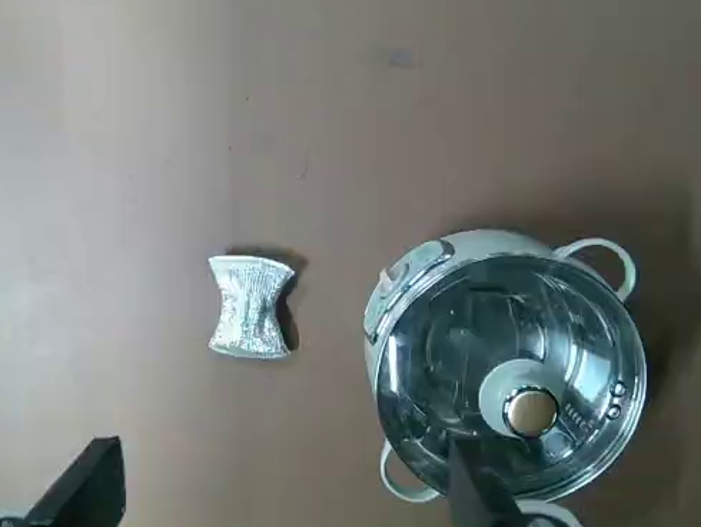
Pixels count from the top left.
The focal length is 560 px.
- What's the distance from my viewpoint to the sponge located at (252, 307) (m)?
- That's 0.613 m.
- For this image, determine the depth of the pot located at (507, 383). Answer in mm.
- The depth is 457 mm.
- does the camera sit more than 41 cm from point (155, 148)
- yep
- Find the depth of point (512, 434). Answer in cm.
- About 46.1 cm from the camera.
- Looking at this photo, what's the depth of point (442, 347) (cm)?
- The camera is 61.5 cm from point (442, 347).
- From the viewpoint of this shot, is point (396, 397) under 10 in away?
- nope
